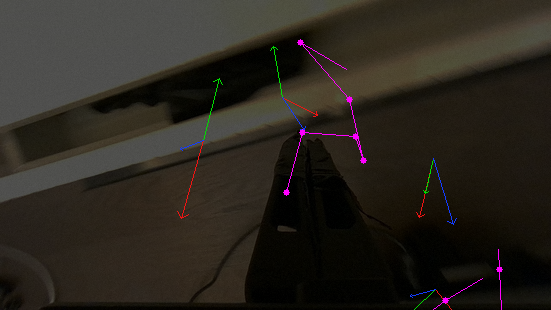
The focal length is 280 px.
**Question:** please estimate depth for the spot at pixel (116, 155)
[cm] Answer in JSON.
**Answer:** {"estimate_cm": 20.3}

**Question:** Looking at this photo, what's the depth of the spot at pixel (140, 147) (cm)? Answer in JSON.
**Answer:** {"estimate_cm": 20.0}

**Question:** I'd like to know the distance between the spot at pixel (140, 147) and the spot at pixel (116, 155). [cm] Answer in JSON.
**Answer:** {"estimate_cm": 2.1}

